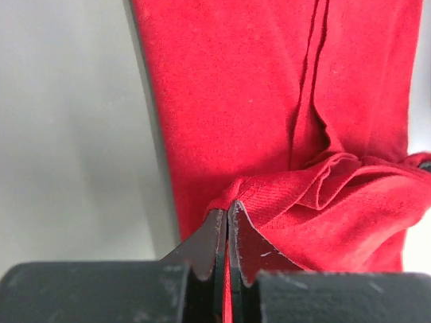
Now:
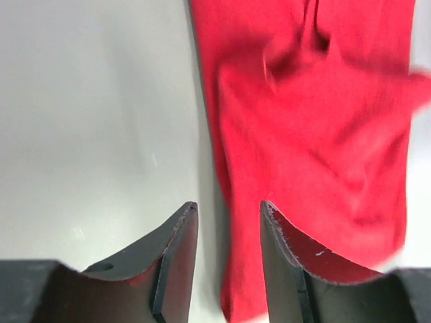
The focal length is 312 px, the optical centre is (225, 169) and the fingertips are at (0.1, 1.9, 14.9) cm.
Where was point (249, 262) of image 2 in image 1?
out of view
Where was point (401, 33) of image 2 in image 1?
[399, 109]
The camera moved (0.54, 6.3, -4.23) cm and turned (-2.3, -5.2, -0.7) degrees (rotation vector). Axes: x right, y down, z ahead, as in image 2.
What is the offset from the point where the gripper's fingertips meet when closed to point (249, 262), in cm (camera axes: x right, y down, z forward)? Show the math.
Match in image 1: out of view, so can't triangulate
Estimated depth ≈ 22.2 cm
Right of the camera = (x − centre x) × depth ÷ focal length = (249 − 225) × 22.2 ÷ 312 = 1.7 cm
Down from the camera = (y − centre y) × depth ÷ focal length = (262 − 169) × 22.2 ÷ 312 = 6.6 cm
From the fingertips = (right, down, depth) − fingertips = (1.7, 6.6, 22.2) − (0.1, 1.9, 14.9) = (1.6, 4.7, 7.3) cm
Between the fingers? no
